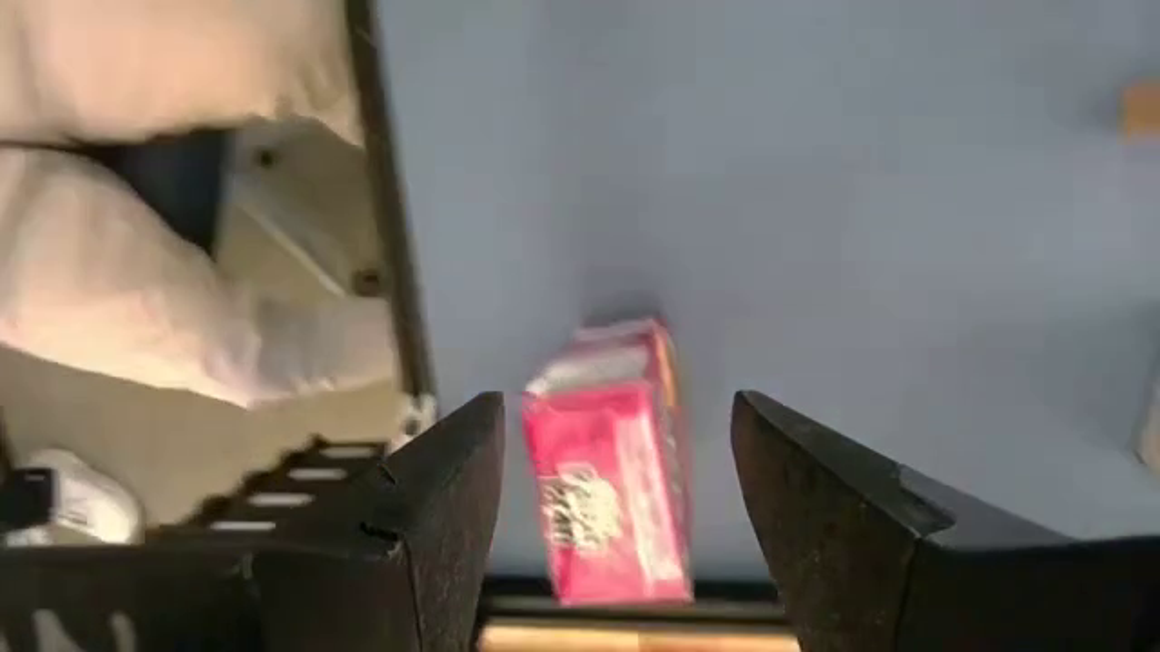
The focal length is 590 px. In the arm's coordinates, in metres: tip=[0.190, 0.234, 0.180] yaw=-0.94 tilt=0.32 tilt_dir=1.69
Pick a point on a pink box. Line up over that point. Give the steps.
Pink box: pixel (608, 489)
Going straight down, the gripper lands at: (705, 288)
Gap right in the image ≈ -0.017 m
Gap up in the image ≈ -0.043 m
Image right, in the arm's axes = (cos(yaw), sin(yaw)) = (cos(-0.94), sin(-0.94)) = (0.590, -0.808)
Image up, in the arm's axes = (-sin(yaw), cos(yaw)) = (0.808, 0.590)
Move = gap right * image right + gap up * image up = -0.017 * (0.590, -0.808) + (-0.043) * (0.808, 0.590) = (-0.045, -0.012) m
New position = tip + move = (0.190, 0.234) + (-0.045, -0.012) = (0.145, 0.222) m
Length of the move = sqrt((-0.045)^2 + (-0.012)^2) = 0.047 m
Lined up to begin with (within 0.02 m)? 0.047 >= 0.02, so no
